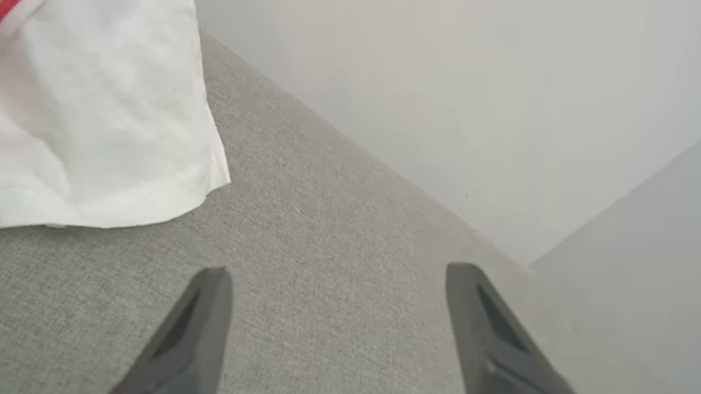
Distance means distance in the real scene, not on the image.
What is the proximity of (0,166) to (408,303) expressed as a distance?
217mm

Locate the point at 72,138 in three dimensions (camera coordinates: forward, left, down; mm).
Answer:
(178, 93, -20)

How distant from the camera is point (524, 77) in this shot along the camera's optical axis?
0.640 m

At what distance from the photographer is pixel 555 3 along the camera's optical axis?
592 millimetres

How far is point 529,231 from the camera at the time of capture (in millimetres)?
780

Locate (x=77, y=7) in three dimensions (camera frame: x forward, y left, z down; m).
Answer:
(0.166, 0.086, -0.060)

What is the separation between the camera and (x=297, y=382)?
8.98 inches

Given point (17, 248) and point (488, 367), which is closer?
point (488, 367)

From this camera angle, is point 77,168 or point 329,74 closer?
point 77,168

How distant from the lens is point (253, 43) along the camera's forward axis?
60.5cm

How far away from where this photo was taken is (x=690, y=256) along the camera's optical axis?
2.727 ft

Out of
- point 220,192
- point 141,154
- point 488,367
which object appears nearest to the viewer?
point 488,367

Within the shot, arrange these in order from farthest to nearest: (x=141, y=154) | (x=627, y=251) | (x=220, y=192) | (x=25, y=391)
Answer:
(x=627, y=251) → (x=220, y=192) → (x=141, y=154) → (x=25, y=391)

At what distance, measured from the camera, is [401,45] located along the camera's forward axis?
613 mm

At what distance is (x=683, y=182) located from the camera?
74.5cm

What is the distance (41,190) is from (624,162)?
71.3 centimetres

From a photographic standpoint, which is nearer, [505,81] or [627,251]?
[505,81]

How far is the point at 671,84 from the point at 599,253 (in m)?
0.279

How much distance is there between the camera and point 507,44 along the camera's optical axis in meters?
0.617

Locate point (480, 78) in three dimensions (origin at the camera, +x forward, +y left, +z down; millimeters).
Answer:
(640, -153, -141)

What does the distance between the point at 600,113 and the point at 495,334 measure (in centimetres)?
66.8

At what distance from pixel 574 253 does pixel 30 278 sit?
0.777m

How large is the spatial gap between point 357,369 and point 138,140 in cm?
14.2
